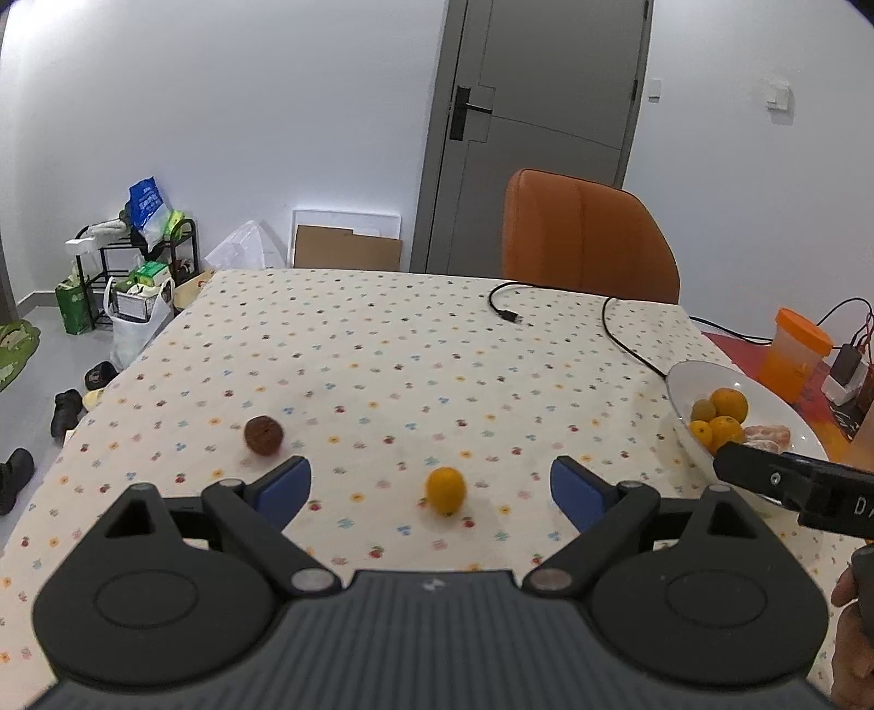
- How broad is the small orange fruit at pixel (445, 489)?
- 0.9 in
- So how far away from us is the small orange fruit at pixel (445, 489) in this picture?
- 8.8 in
